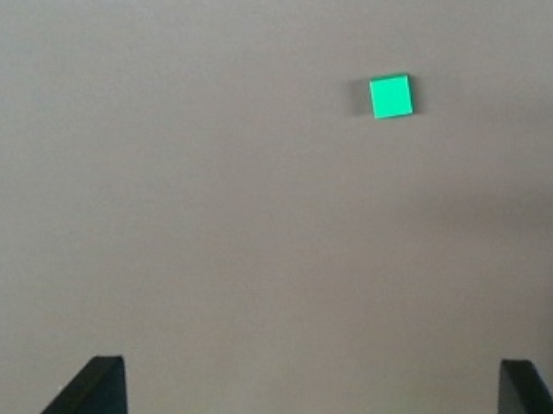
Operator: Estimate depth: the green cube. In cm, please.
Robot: The camera sees the green cube at a depth of 57.9 cm.
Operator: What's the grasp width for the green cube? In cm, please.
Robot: To fit around the green cube, the fingers should spread 3.6 cm.
